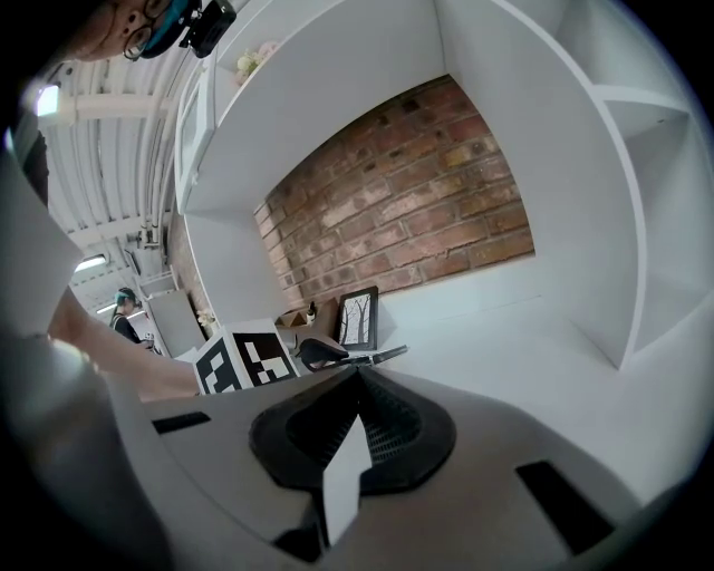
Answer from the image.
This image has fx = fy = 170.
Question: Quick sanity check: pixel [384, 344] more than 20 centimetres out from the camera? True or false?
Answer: true

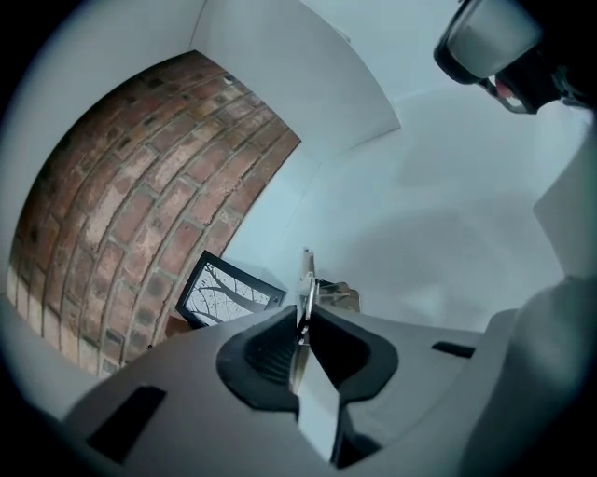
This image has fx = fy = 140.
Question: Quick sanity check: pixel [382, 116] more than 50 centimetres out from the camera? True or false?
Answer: false

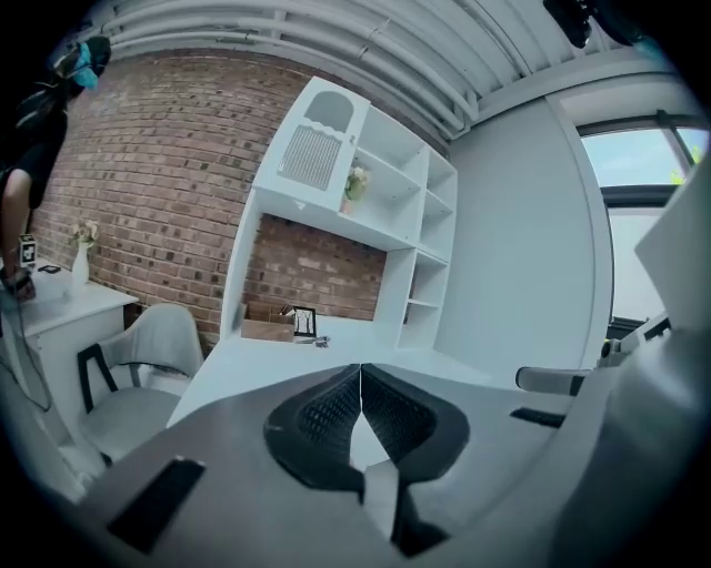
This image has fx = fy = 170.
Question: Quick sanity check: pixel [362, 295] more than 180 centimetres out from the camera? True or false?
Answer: false

